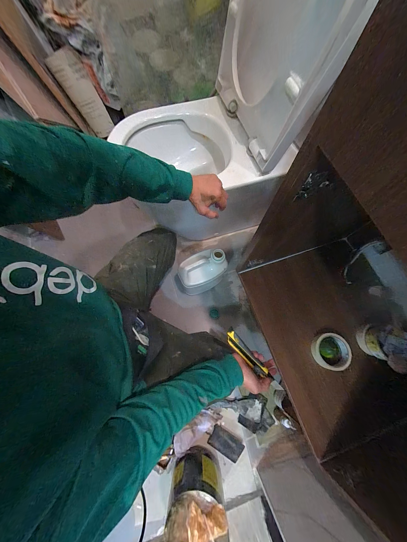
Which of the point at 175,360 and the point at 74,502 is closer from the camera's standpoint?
the point at 74,502

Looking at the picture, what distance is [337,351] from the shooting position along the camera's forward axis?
504mm

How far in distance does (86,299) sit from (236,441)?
721mm

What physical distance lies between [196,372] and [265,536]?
0.649 metres

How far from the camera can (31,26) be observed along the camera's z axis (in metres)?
0.816

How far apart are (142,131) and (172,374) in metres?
0.784

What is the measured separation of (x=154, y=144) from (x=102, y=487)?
87.6cm

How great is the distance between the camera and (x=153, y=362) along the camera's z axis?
1.603 ft

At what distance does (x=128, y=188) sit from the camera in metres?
0.404

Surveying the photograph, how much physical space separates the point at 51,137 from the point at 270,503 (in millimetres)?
985

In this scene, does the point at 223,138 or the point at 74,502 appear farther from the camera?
the point at 223,138

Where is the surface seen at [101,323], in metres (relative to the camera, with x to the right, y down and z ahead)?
(-0.217, 0.113, 0.400)

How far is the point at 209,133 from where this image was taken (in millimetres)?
679

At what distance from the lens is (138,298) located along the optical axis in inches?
23.15

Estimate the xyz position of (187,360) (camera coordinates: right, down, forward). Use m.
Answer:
(-0.047, 0.264, 0.551)

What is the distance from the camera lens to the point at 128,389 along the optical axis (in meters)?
0.408

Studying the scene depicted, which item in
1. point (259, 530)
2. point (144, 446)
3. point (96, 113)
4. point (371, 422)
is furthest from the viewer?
point (96, 113)

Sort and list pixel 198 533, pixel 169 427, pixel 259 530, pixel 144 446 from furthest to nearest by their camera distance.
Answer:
pixel 259 530 > pixel 198 533 > pixel 169 427 > pixel 144 446

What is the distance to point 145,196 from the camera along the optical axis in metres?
0.440

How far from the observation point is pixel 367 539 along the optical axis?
1.235ft

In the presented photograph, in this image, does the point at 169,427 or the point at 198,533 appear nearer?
the point at 169,427

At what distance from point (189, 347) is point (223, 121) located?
764 mm

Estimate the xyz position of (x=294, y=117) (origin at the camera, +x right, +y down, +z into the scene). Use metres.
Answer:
(0.203, -0.342, 0.418)
